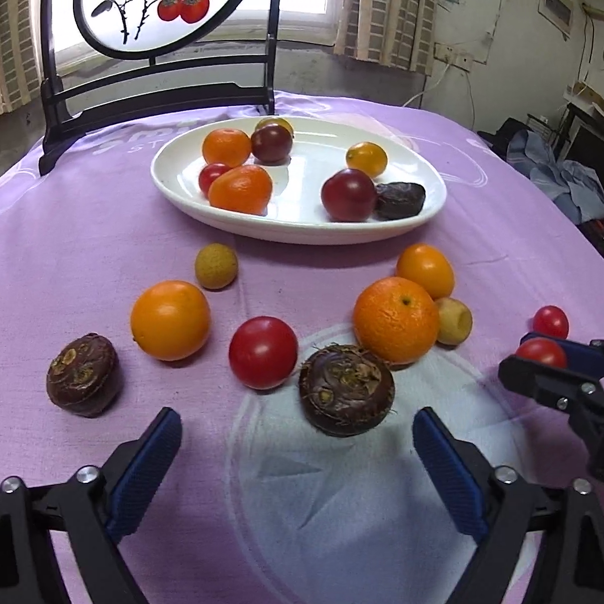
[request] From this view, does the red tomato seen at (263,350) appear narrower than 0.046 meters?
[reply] Yep
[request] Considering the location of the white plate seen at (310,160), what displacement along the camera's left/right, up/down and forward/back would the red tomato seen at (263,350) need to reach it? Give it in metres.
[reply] Right 0.028 meters, up 0.179 meters and forward 0.155 meters
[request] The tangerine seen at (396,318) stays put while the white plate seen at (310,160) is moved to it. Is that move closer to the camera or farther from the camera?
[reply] Closer
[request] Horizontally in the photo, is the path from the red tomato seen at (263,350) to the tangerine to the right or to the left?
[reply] Right
